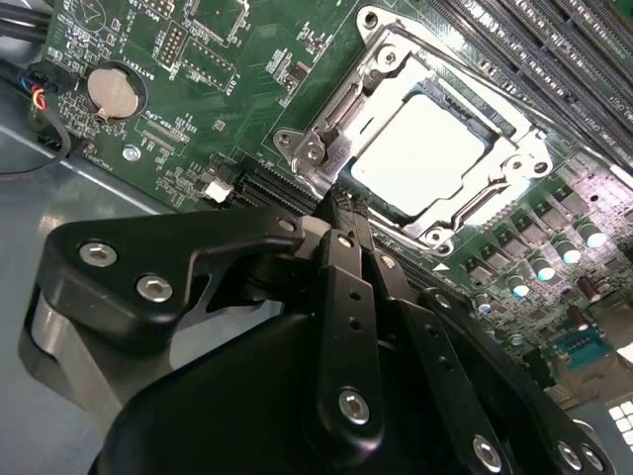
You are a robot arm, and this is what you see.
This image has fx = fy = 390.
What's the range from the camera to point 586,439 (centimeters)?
Approximately 8.3 centimeters.
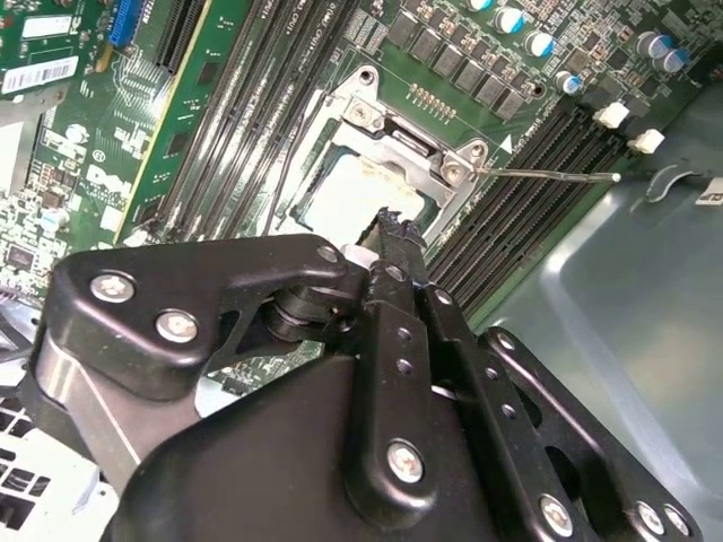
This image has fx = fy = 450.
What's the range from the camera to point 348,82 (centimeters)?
Approximately 17.6 centimeters.
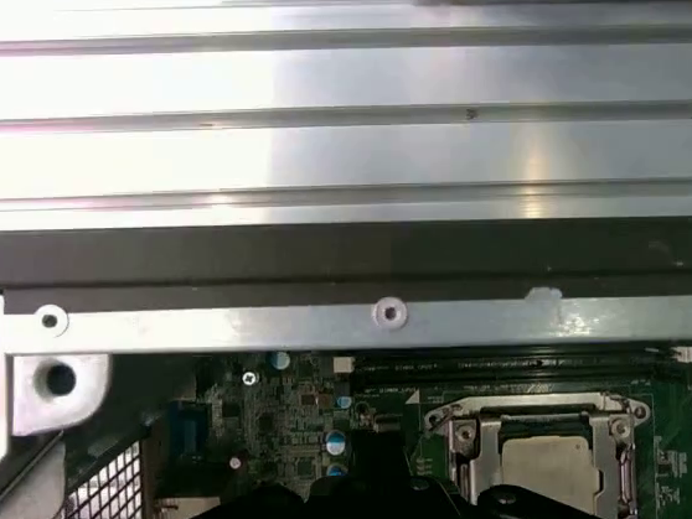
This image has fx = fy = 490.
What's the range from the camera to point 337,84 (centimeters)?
Approximately 24.9 centimeters.
